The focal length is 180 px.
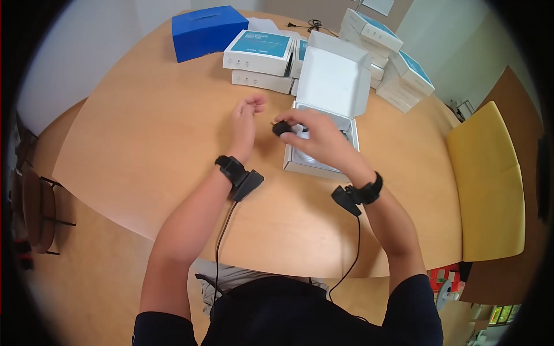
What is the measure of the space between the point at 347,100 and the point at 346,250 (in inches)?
15.21

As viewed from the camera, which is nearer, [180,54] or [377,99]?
[180,54]

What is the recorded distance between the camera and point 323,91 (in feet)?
1.35

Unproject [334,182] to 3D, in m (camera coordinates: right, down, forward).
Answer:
(0.134, 0.007, 0.415)

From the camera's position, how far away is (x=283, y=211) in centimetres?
37.5

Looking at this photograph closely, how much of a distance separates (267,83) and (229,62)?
5.00 inches

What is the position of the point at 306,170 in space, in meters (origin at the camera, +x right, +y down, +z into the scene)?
(0.065, -0.020, 0.408)

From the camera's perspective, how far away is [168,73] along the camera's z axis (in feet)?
1.51

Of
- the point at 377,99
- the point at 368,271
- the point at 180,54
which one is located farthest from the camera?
the point at 377,99

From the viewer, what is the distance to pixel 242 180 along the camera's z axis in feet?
1.11

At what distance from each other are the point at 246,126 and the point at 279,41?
320mm

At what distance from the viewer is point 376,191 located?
0.28 meters

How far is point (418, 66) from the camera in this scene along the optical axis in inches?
17.26

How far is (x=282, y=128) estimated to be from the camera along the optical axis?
0.34m

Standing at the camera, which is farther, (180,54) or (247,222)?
(180,54)

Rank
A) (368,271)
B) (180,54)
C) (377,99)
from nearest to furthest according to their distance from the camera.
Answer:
(368,271), (180,54), (377,99)

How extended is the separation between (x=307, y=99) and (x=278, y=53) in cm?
15.4

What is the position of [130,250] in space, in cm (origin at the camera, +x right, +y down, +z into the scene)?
(-62.2, 30.1, 50.5)

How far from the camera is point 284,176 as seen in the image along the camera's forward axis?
1.305ft

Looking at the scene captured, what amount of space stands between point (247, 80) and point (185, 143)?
245mm

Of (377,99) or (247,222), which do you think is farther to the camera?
(377,99)

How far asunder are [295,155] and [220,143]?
0.586 ft

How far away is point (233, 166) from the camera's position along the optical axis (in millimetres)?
322
